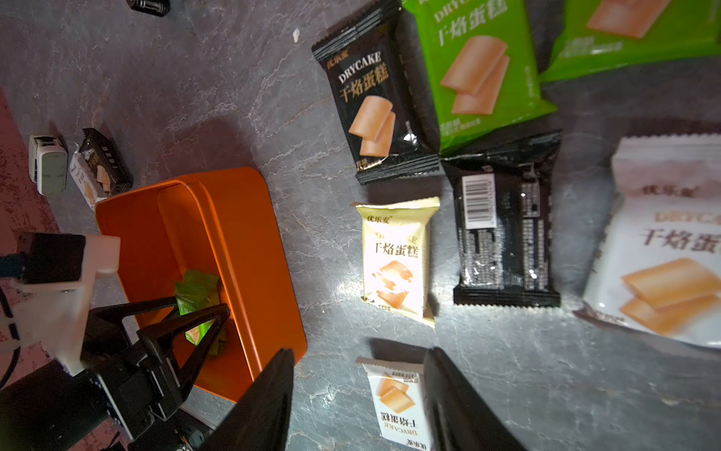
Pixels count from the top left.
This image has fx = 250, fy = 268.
How far am I from the small white packet at pixel (394, 378), measured at the fingertips (m)?
Answer: 0.117 m.
How much reach is still needed along the approach axis to get level with the pale yellow packet at pixel (396, 224) (m)?
Answer: 0.078 m.
If you want to line up with the pale yellow packet at pixel (396, 224), is it a left or a right move?
Answer: Right.
Please check if the fingers are aligned to the black packet at pixel (499, 179) within 0.04 m.
Answer: No.
What is the vertical displacement of the pale yellow packet at pixel (396, 224) from the gripper axis in the tool frame (m)?
Answer: 0.016 m up.
